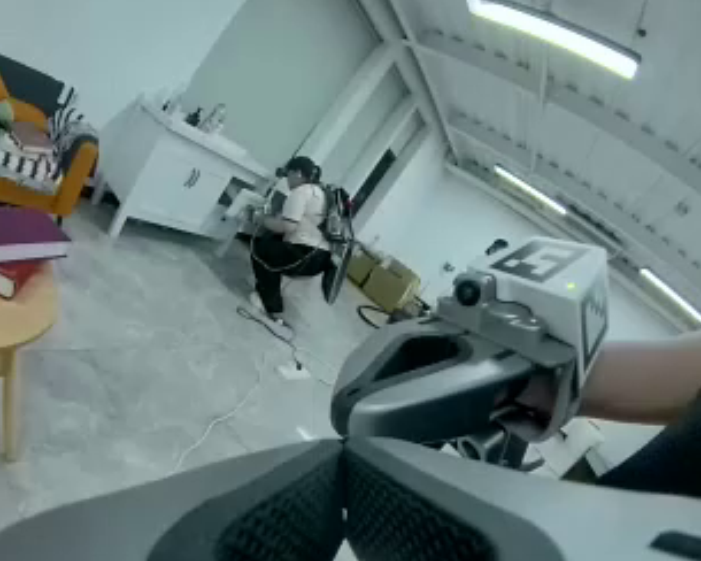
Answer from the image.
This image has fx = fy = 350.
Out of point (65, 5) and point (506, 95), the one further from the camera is point (506, 95).
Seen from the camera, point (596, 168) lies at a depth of 3.28 m.
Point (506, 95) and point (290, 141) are 2.32 m apart.
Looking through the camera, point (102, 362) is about 1.12 m away.
